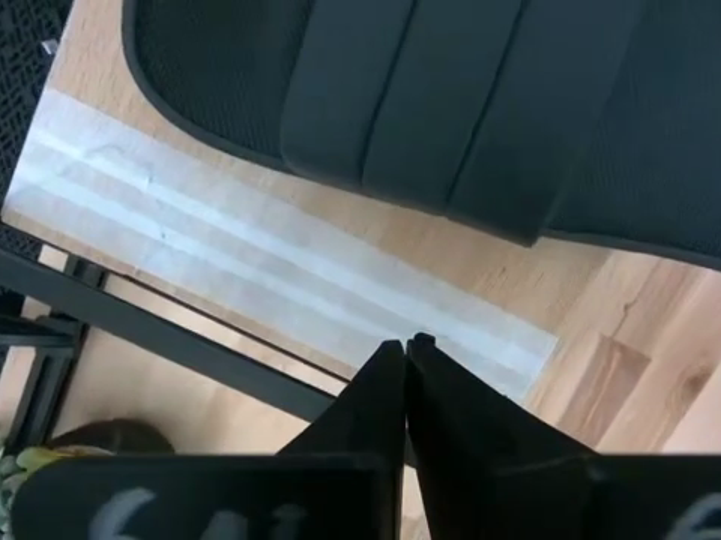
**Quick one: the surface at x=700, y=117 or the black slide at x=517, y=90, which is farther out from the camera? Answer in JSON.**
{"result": "surface at x=700, y=117"}

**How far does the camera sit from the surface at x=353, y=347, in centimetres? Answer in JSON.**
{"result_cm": 17.3}

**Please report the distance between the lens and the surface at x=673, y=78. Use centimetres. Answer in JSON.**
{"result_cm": 13.0}

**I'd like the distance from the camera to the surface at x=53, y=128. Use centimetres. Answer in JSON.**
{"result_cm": 15.8}

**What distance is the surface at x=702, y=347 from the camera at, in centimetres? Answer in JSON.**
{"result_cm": 32.9}

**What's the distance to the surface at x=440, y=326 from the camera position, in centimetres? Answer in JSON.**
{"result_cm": 17.1}

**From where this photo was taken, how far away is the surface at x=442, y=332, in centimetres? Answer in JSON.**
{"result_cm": 17.2}

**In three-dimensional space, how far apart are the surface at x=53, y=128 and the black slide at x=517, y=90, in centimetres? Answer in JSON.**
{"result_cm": 14.6}

